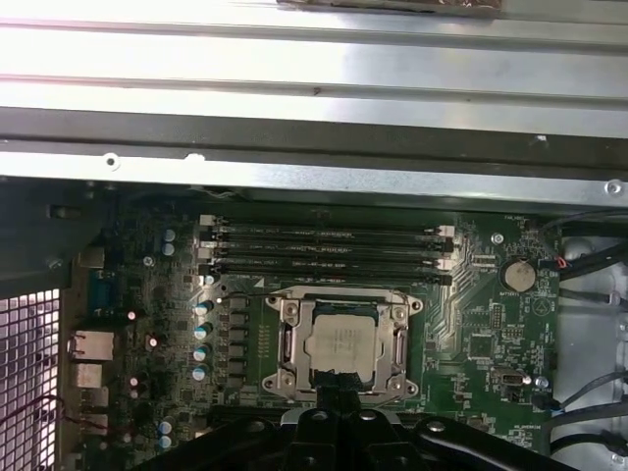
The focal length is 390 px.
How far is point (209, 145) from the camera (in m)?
0.106
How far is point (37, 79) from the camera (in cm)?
26.8
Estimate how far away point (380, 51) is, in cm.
28.2
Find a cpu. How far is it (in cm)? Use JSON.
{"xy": [342, 342], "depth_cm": 25.1}
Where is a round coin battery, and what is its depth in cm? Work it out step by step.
Location: (516, 275)
Edges: (500, 276), (536, 276)
Apparent size = 536 - 500 = 36 px
True size ≈ 2.3 cm
Distance = focal length * true size / apparent size = 390 * 2.3 / 36 = 24.9 cm
